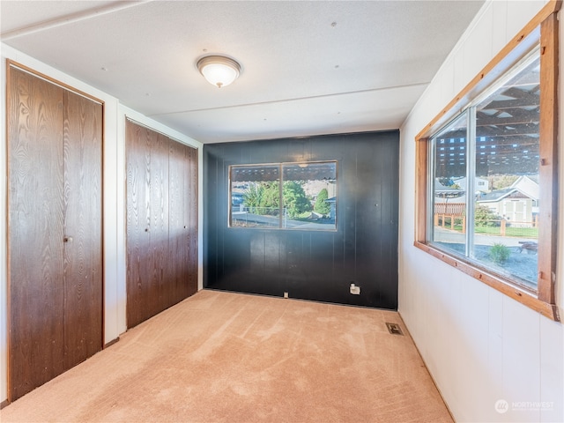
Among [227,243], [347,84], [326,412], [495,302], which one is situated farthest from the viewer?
[227,243]

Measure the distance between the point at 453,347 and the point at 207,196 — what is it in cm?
374

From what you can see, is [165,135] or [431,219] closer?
[431,219]

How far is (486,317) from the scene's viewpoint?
1221 mm

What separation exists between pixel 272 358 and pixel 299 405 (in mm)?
565

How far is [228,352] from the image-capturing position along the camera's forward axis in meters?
2.23

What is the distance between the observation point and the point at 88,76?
1979 millimetres

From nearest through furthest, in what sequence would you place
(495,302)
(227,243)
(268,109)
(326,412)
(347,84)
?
(495,302)
(326,412)
(347,84)
(268,109)
(227,243)

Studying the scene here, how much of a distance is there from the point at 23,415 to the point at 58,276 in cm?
92

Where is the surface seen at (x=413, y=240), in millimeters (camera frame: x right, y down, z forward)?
(1472, 320, 2533)

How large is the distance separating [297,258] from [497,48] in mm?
3037

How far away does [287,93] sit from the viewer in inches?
88.8

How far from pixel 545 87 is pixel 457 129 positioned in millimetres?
965

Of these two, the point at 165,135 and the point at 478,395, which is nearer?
the point at 478,395

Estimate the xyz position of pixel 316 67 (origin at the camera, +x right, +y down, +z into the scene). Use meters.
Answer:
(0.28, -1.15, 1.82)

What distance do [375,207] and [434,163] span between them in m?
1.16

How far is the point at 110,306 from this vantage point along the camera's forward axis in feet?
7.84

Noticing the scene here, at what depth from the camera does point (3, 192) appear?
159cm

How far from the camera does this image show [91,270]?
219 cm

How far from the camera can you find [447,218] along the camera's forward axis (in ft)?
6.35

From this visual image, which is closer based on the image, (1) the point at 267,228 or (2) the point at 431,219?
(2) the point at 431,219

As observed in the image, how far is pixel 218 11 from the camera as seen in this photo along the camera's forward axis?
1.29 metres

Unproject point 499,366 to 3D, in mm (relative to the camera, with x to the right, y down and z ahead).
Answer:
(1063, 757, 1109)
